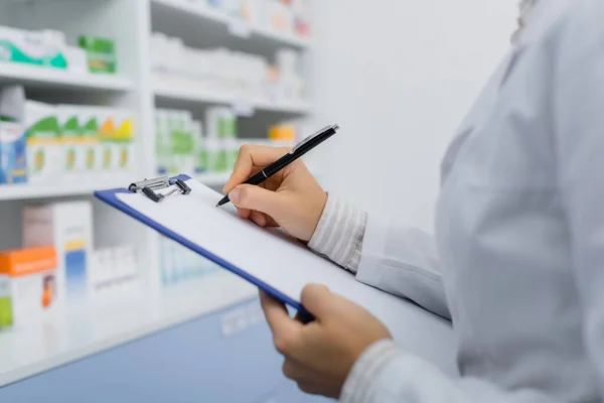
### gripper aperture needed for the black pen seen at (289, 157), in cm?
0.9

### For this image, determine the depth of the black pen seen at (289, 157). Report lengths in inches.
30.5

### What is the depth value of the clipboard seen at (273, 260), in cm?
68.5

